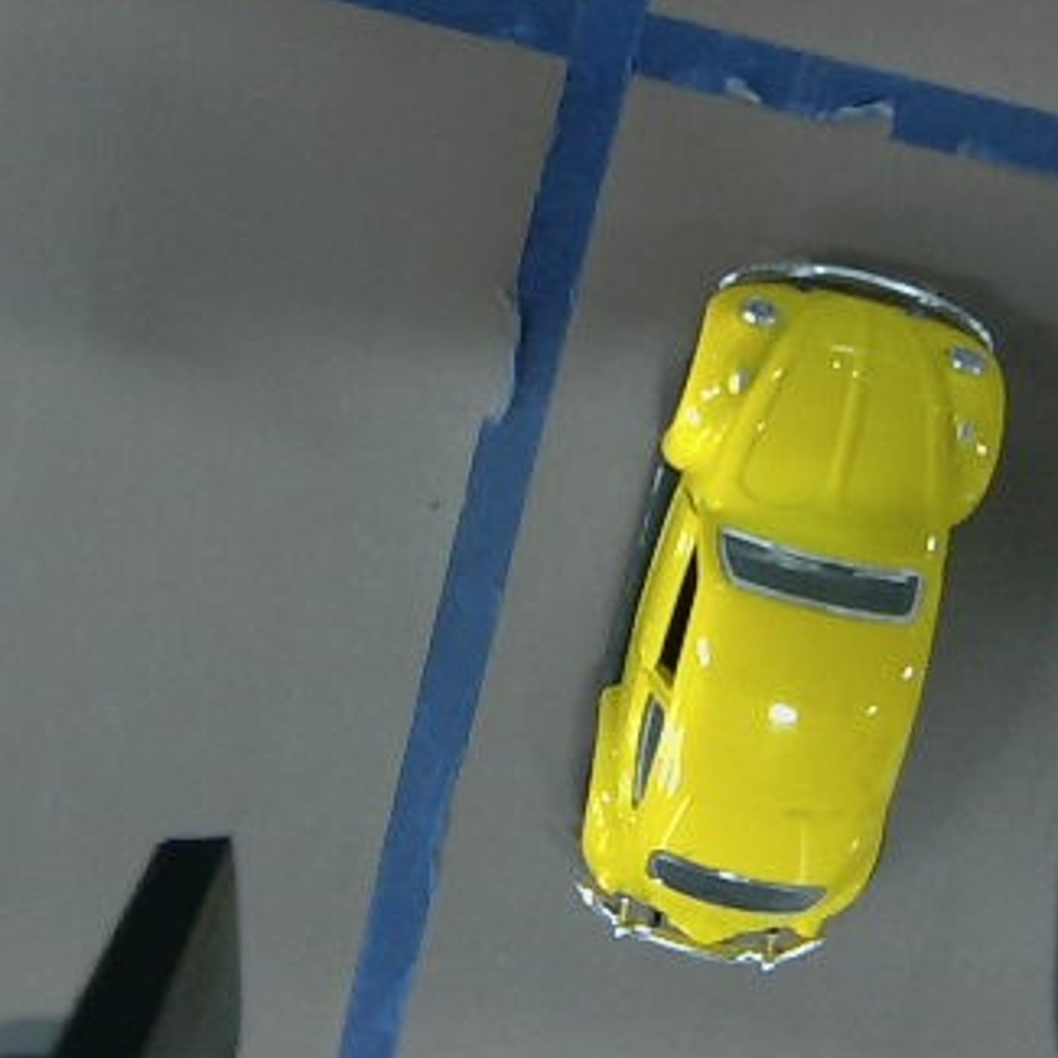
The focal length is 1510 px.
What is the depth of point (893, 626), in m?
0.212
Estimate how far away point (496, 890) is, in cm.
25.7
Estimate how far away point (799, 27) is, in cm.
23.1
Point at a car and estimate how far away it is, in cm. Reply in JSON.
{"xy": [828, 447], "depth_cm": 21.3}
